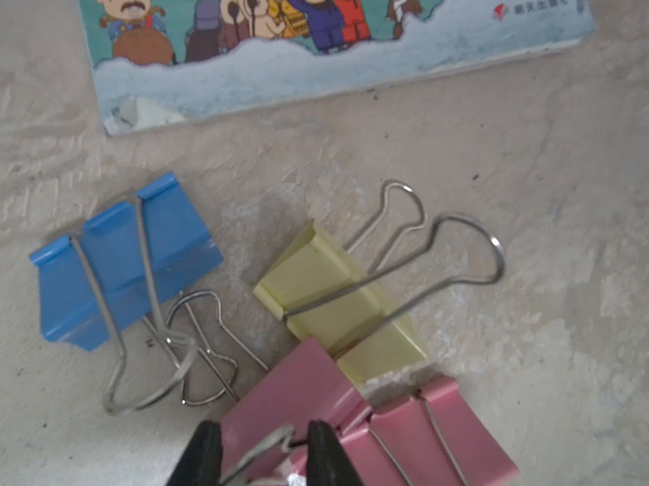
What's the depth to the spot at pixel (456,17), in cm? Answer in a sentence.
From where the picture was taken, the spot at pixel (456,17) is about 15.0 centimeters away.

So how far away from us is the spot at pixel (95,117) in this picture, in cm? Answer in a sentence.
The distance between the lens and the spot at pixel (95,117) is 11.4 centimeters.

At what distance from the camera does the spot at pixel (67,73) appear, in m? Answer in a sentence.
Relative to the camera, the spot at pixel (67,73) sits at a depth of 0.111 meters.

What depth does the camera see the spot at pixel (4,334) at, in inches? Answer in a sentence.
Along the camera's viewing axis, the spot at pixel (4,334) is 4.0 inches out.

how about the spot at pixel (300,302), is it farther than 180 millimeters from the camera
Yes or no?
No

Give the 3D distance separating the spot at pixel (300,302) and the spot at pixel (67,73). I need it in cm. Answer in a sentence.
The distance of the spot at pixel (300,302) from the spot at pixel (67,73) is about 10.7 centimeters.

